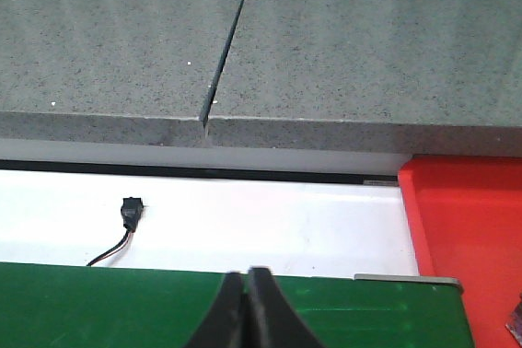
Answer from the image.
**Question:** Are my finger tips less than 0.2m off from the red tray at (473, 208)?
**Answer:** No.

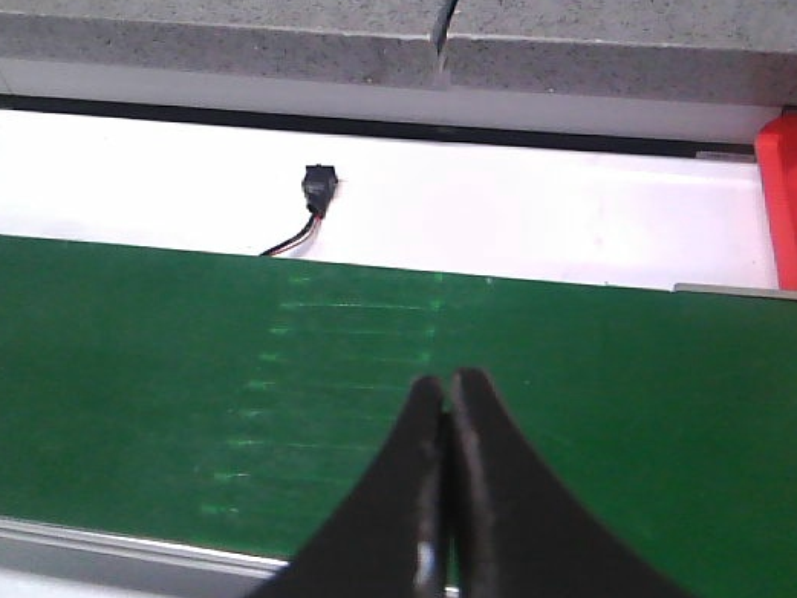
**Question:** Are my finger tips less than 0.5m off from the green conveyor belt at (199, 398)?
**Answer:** Yes.

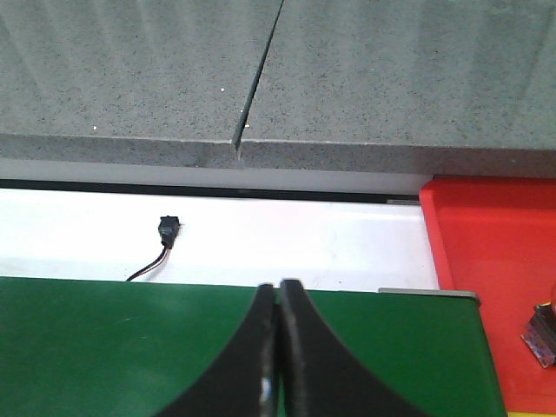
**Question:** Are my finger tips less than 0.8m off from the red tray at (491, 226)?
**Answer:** Yes.

